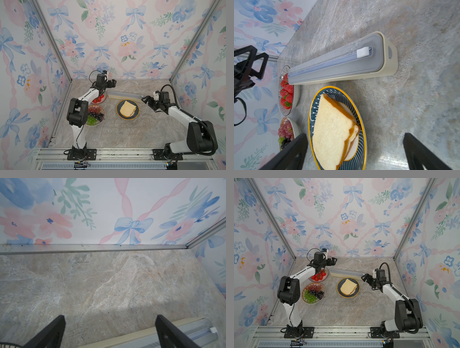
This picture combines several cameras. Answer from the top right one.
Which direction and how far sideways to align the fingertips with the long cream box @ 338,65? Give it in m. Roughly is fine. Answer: 0.04 to the left
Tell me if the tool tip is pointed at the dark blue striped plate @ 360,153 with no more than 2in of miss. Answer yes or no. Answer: No
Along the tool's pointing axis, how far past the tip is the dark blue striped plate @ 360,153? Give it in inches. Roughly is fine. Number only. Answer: 2
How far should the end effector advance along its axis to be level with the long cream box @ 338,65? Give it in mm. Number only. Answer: 120
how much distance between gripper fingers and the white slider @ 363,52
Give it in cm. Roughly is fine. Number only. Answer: 10
